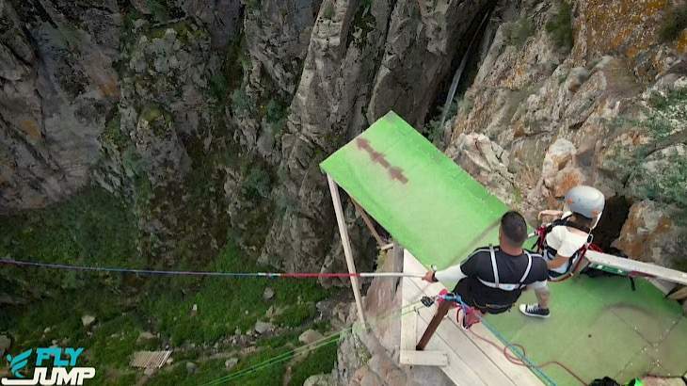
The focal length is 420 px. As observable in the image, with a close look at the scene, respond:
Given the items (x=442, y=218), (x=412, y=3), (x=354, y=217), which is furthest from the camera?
(x=354, y=217)

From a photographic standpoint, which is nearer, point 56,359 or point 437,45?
point 437,45

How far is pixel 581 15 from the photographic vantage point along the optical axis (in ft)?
32.4

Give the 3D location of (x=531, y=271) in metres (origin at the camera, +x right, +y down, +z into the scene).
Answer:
(1.97, 0.83, 4.42)

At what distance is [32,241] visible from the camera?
78.1 feet

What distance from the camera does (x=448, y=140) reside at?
1271 cm

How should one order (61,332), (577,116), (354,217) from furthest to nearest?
(61,332) > (354,217) > (577,116)

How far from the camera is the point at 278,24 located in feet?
62.8

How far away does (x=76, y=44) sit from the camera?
2102 centimetres

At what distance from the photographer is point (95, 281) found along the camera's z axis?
77.2ft

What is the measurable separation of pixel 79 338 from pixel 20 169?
9.67m

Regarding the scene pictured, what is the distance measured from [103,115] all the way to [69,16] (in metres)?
4.98

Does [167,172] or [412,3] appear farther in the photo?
[167,172]

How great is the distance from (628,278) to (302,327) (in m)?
17.2

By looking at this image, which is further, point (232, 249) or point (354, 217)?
point (232, 249)

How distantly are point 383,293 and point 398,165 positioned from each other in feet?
8.24

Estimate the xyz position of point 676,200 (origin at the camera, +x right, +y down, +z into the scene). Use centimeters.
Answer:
(469, 10, 593)

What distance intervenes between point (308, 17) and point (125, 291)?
17700mm

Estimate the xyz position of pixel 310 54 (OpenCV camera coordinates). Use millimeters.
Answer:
(-1440, -5984, 18141)

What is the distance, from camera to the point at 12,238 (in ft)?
77.3

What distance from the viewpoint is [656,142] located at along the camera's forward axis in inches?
262

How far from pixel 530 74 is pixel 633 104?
3.53 metres

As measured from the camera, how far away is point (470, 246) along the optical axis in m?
6.11
